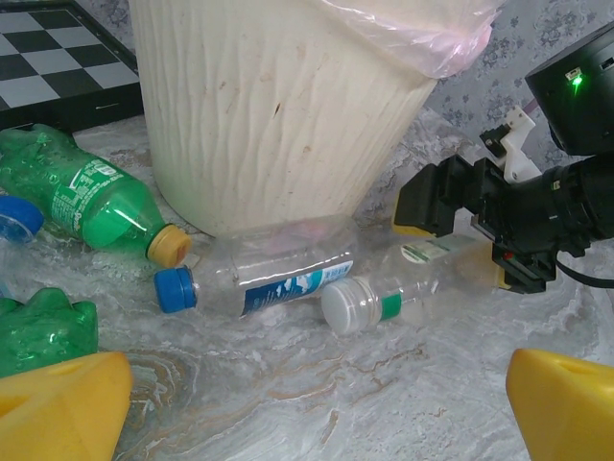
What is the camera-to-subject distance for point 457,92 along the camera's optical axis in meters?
0.657

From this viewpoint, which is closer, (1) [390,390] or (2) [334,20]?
(2) [334,20]

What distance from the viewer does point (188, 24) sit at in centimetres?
19.9

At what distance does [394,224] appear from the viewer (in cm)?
32.7

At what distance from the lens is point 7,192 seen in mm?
281

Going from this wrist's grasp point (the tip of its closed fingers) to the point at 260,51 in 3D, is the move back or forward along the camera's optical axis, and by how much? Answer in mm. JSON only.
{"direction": "forward", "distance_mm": 102}

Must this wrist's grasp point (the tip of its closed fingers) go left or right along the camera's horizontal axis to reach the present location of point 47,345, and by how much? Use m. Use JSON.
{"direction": "left", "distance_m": 0.141}

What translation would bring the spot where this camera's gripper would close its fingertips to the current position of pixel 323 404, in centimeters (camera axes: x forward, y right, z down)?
(17.8, 0.7, 9.0)

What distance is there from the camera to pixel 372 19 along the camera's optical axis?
0.176 meters

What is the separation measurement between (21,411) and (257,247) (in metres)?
0.218

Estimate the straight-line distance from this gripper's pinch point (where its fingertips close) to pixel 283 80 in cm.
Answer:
16.4

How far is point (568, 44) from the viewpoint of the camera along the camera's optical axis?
52.0cm

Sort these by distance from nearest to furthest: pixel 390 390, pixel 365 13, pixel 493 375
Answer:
pixel 365 13 → pixel 390 390 → pixel 493 375

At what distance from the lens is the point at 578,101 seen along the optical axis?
21.5 cm

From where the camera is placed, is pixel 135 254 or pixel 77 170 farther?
pixel 135 254

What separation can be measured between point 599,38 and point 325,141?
0.521ft

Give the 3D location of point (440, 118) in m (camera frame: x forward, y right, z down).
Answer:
(0.604, 0.208, -0.181)

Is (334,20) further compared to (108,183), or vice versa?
(108,183)

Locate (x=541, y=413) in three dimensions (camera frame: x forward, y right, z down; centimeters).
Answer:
(8.1, 5.0, 3.9)

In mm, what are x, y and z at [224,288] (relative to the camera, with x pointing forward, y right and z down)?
(260, -61, 40)

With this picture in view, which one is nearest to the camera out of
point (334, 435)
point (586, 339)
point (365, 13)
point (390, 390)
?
point (365, 13)

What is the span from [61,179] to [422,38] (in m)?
0.254

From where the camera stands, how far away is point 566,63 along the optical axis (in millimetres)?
211

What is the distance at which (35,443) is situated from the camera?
0.064 metres

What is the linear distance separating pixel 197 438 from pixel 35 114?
0.305 meters

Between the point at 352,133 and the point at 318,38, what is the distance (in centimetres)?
7.0

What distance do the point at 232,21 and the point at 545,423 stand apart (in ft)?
0.664
